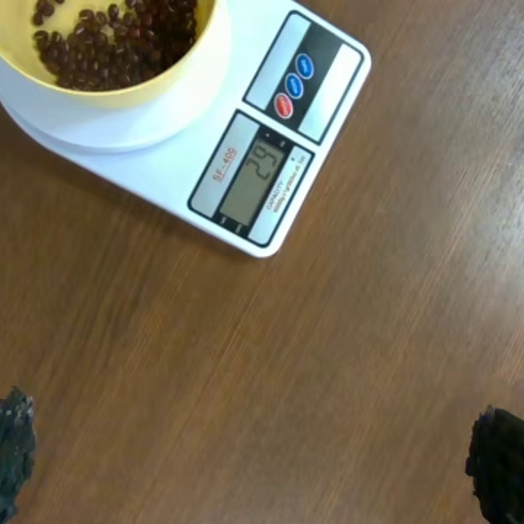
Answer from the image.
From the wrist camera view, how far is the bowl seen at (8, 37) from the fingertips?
approximately 23.9 cm

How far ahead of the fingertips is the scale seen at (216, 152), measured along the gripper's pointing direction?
approximately 21.5 cm

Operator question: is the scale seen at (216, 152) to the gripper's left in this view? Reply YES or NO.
YES

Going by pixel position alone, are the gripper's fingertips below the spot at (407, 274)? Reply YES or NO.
YES

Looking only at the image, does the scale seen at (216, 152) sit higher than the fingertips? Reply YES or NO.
YES

